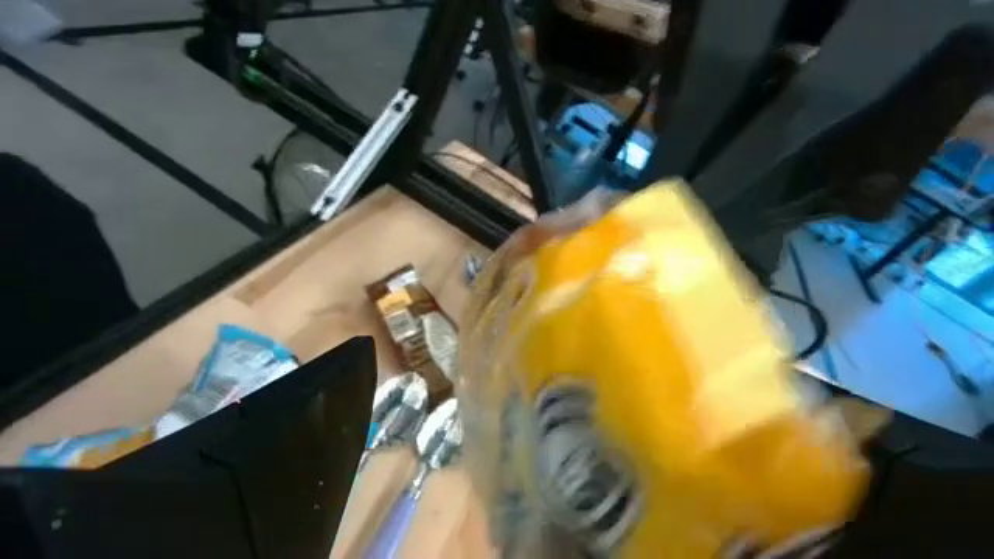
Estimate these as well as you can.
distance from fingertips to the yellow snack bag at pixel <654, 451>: 5.6cm
